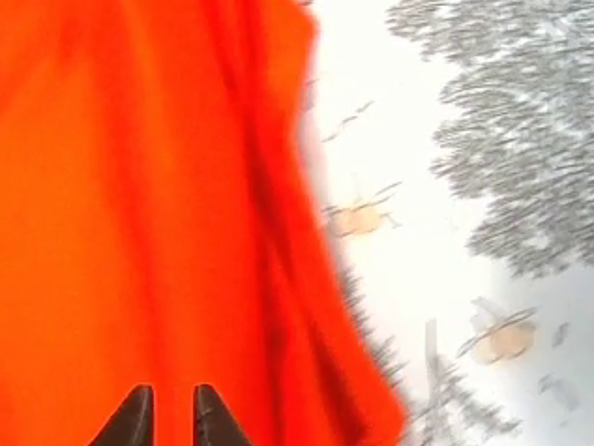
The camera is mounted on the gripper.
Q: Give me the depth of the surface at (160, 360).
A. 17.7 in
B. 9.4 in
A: B
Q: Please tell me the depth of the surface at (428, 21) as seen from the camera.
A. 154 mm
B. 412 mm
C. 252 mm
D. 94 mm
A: C
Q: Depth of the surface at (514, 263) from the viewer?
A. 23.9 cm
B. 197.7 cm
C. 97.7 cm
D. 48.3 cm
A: A
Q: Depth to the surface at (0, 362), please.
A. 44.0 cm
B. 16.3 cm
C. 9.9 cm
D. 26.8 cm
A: D
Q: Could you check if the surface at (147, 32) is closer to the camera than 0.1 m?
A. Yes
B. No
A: B
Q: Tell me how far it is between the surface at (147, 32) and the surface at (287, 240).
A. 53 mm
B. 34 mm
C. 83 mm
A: C
